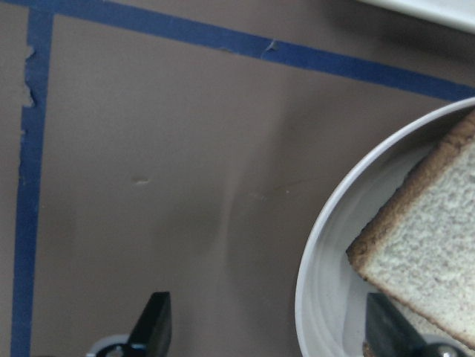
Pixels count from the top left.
What move in the plane normal to the approach direction makes the tool tip face the bread near 431,253 head-on?
A) left: 0.079 m / down: 0.022 m B) right: 0.079 m / down: 0.022 m C) left: 0.079 m / up: 0.022 m D) right: 0.079 m / up: 0.022 m
D) right: 0.079 m / up: 0.022 m
How far ahead along the tool axis is the bread near 431,253 from the TCP?
0.006 m
